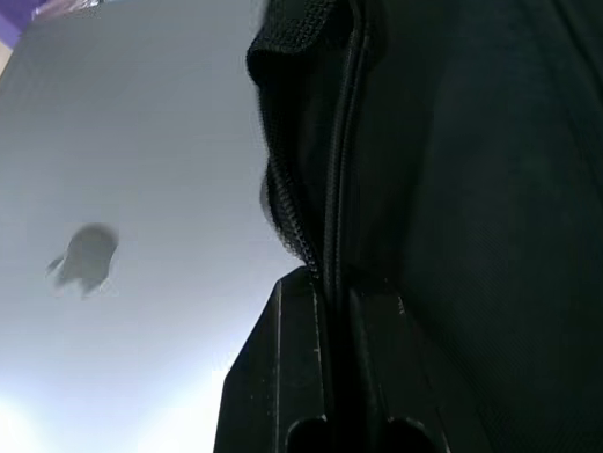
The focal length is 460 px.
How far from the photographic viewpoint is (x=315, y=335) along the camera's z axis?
0.225 ft

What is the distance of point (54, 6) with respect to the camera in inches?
20.46

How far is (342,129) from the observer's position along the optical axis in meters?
0.09

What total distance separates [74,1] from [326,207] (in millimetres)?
557

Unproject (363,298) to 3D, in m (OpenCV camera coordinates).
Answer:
(0.010, 0.012, 0.075)

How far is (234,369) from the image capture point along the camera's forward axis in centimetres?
6.6

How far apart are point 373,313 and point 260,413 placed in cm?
2.4

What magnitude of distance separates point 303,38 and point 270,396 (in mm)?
76

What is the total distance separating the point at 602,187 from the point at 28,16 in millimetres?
583

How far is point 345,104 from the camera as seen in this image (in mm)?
92

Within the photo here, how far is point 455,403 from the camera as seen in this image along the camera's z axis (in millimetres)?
61

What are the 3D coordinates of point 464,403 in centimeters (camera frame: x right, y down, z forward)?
(2.2, 2.4, 6.1)

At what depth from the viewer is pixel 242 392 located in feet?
0.20

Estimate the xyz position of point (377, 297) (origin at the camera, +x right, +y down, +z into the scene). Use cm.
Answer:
(1.2, 1.2, 7.6)

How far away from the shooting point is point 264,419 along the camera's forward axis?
2.27 inches

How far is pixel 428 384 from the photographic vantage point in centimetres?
6.2
